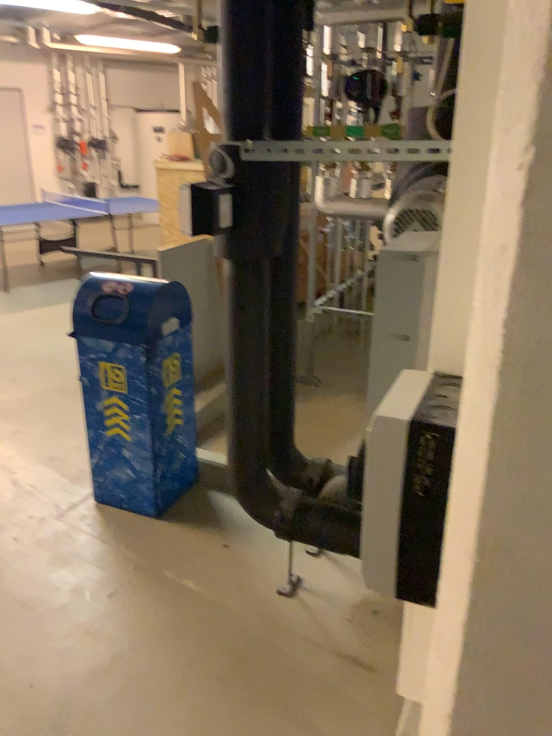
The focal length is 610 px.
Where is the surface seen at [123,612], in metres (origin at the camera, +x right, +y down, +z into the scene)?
(-0.56, 0.93, 2.25)

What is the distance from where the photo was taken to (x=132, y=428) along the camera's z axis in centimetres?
269

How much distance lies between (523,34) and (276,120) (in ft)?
5.55

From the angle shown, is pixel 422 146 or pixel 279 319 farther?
pixel 279 319

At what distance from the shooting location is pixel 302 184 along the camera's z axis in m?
3.64

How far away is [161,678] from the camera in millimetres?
1991

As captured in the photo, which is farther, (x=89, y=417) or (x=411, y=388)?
(x=89, y=417)

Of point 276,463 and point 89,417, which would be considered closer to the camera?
point 276,463

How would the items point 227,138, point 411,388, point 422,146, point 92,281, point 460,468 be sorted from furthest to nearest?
point 92,281 → point 227,138 → point 422,146 → point 411,388 → point 460,468

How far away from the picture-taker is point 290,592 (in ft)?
7.73

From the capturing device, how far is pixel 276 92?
205 centimetres

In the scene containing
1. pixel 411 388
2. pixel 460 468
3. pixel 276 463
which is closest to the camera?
pixel 460 468

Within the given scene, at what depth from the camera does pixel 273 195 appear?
2.00 metres

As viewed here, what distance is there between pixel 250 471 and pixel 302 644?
623 mm

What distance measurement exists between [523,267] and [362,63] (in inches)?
136

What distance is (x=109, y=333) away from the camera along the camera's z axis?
8.43ft

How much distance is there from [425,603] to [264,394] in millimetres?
1680

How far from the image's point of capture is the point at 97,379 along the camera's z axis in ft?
8.83

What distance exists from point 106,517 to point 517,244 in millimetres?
2623

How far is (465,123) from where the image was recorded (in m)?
0.69

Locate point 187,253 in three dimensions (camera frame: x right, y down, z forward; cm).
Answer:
(-61, -74, 420)

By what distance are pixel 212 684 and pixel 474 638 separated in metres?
1.58

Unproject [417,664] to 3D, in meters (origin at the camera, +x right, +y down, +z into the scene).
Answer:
(0.21, 0.45, 0.89)
